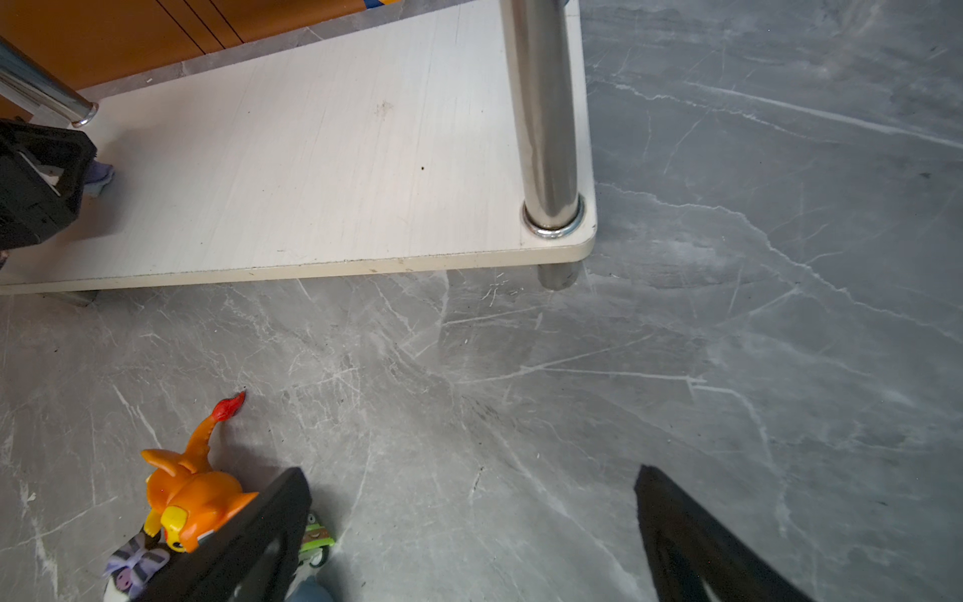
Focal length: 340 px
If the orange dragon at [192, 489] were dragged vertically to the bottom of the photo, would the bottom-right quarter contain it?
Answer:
no
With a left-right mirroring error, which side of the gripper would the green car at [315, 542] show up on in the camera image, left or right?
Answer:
right
